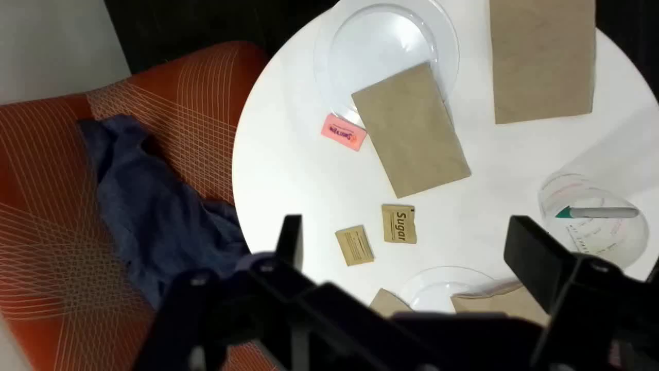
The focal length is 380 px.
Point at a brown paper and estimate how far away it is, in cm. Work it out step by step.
Location: (399, 104)
Opposite edges: (389, 77), (432, 187)
Span in the image = sqrt((432 - 389)^2 + (187 - 77)^2) = 118 px
Real span: about 16.1 cm
Depth = focal length * real span / span in the image = 380 * 16.1 / 118 = 51.8 cm
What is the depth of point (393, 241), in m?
0.57
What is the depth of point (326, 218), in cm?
59.2
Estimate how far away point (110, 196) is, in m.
0.90
